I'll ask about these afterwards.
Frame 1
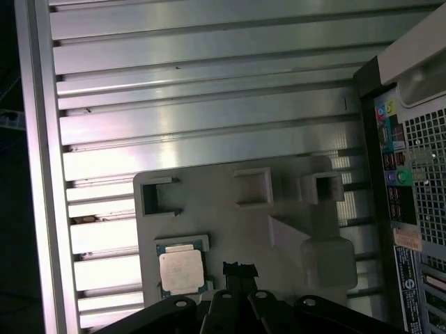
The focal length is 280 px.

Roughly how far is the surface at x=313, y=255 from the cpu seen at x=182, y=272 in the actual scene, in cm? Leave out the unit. 16.0
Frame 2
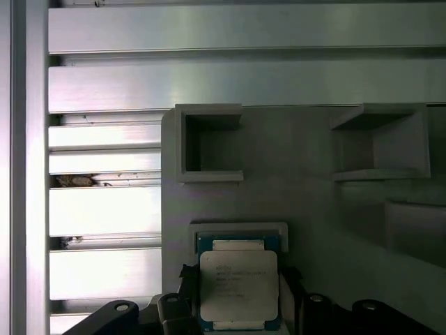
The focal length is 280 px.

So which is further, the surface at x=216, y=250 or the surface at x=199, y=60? surface at x=199, y=60
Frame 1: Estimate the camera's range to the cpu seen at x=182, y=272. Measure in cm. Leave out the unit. 27.8
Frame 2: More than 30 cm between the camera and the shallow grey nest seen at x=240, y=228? no
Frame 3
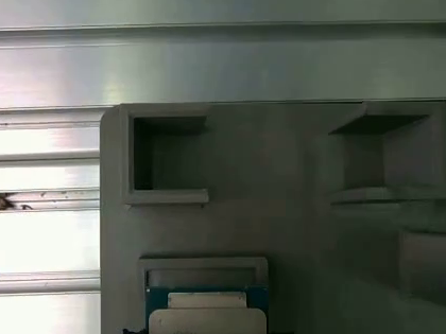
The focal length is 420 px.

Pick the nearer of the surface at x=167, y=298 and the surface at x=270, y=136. surface at x=167, y=298
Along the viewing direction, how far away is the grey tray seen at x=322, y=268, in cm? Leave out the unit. 20.0
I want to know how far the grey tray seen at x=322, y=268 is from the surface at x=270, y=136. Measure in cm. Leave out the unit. 6.7
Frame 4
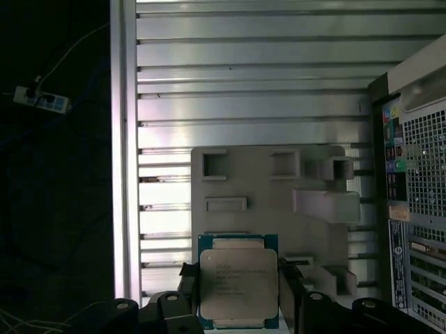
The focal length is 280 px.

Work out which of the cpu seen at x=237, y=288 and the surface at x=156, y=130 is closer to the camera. cpu seen at x=237, y=288
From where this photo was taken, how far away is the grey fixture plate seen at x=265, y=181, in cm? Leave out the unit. 38.3
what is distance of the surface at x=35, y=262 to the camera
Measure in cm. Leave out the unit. 117.3
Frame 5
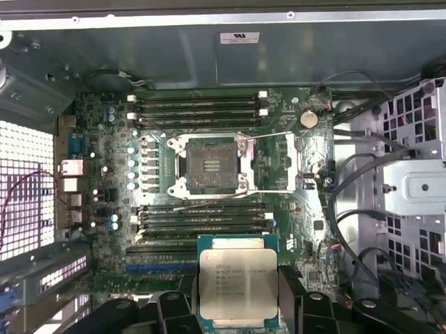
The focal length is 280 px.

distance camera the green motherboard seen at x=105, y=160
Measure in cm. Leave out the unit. 32.2
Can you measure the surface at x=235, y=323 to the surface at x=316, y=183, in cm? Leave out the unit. 21.3
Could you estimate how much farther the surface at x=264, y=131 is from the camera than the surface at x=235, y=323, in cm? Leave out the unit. 17.7
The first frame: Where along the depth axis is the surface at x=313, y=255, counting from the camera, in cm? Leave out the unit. 16.0
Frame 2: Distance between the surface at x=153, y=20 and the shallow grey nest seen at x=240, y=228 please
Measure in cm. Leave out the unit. 14.6
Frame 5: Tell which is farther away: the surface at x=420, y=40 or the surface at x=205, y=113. surface at x=205, y=113
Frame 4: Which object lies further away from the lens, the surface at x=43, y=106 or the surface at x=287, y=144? surface at x=43, y=106
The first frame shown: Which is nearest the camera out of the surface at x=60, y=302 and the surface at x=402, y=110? surface at x=402, y=110
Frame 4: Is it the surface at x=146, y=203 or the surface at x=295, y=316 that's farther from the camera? surface at x=146, y=203
